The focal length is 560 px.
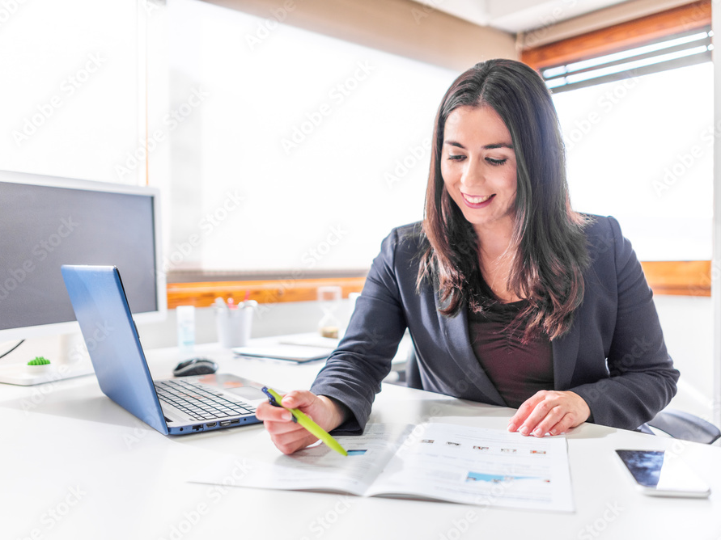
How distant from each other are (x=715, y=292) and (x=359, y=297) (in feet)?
4.73

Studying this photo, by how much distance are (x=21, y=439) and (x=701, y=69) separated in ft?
8.61

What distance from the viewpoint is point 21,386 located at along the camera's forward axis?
4.34 ft

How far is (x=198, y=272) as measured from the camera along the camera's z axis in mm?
2018

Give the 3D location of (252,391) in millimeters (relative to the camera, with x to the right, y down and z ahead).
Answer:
(-227, 256, 1174)

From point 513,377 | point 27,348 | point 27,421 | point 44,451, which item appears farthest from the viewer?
point 27,348

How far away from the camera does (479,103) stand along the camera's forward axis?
1.23 meters

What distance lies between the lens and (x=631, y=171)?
97.7 inches

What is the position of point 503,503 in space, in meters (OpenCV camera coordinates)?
(0.16, 0.27, 0.63)

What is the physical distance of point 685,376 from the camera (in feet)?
7.50

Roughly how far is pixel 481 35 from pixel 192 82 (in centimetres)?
161

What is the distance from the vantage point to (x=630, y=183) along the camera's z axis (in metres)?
2.49

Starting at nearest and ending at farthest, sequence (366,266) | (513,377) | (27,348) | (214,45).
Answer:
(513,377)
(27,348)
(214,45)
(366,266)

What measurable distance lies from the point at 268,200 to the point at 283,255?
23cm

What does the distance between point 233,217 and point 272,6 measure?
840mm

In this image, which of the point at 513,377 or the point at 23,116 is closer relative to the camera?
the point at 513,377

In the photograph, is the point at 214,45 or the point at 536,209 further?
the point at 214,45

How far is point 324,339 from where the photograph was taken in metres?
1.89

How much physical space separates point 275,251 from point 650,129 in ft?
5.59

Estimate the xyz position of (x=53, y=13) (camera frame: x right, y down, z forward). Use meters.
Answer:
(-0.93, -0.78, 1.70)

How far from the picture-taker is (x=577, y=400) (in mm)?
949

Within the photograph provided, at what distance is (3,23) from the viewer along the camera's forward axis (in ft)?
5.25

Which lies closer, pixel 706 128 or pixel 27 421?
pixel 27 421
